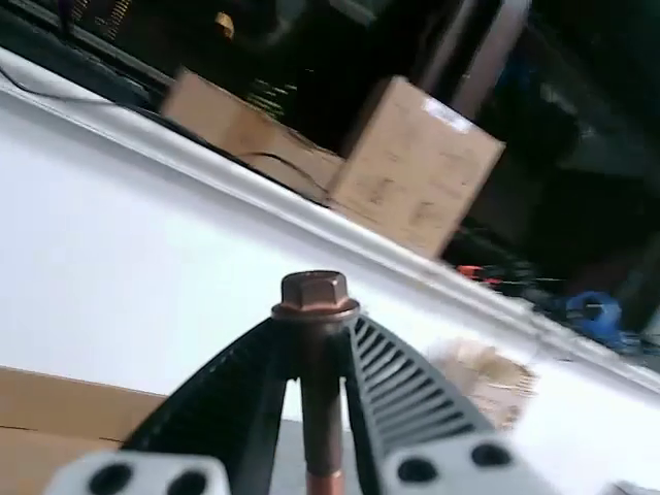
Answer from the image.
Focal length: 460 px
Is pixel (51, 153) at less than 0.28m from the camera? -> No
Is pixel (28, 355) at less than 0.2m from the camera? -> No
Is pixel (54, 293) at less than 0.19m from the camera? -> No
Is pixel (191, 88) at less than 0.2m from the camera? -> No
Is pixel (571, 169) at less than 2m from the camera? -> Yes
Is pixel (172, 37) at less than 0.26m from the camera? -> No
